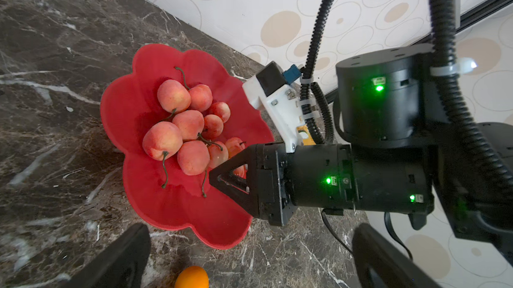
<question>How much more must the gripper move forward for its fingers to be level with the red fruit bowl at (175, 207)?</question>
<answer>9.6cm</answer>
<question>How far must the arm move sideways so the gripper is aligned with the red fruit bowl?</question>
<answer>left: 8.0cm</answer>
